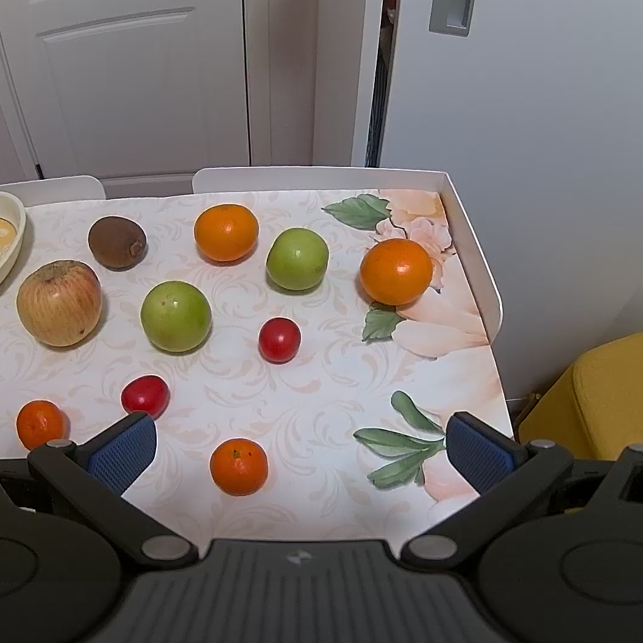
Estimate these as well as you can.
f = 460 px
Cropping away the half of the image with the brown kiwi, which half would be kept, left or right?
right
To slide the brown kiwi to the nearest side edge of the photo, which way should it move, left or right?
left
